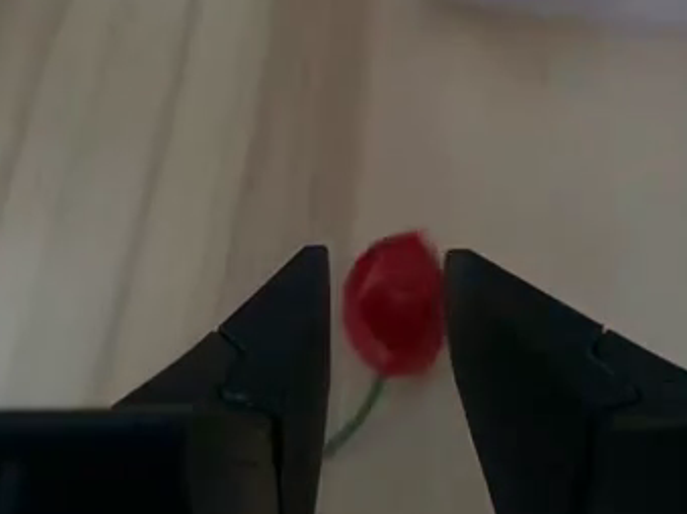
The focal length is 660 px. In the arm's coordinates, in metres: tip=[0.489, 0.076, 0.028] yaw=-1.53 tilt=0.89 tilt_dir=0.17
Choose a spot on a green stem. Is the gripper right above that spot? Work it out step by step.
Green stem: pixel (355, 419)
Going straight down, the gripper lands at: (394, 309)
Offset right in the image ≈ -0.010 m
Offset up in the image ≈ -0.016 m
Image right, in the arm's axes = (cos(yaw), sin(yaw)) = (cos(-1.53), sin(-1.53)) = (0.041, -0.999)
Image up, in the arm's axes = (-sin(yaw), cos(yaw)) = (0.999, 0.041)
Move = offset right × image right + offset up × image up = -0.010 × (0.041, -0.999) + (-0.016) × (0.999, 0.041) = (-0.016, 0.009) m
Target = tip + move = (0.489, 0.076) + (-0.016, 0.009) = (0.473, 0.085) m
Length of the move = √((-0.016)² + 0.009²) = 0.018 m
Lined up (within 0.02 m)? 0.018 < 0.02, so yes
